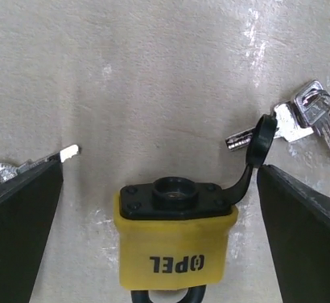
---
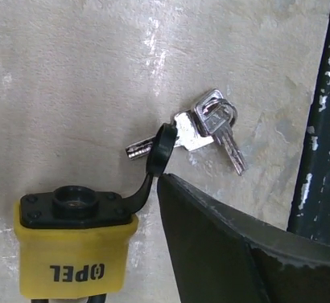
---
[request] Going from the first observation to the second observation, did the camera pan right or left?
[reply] right
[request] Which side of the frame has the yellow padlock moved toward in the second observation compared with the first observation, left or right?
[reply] left
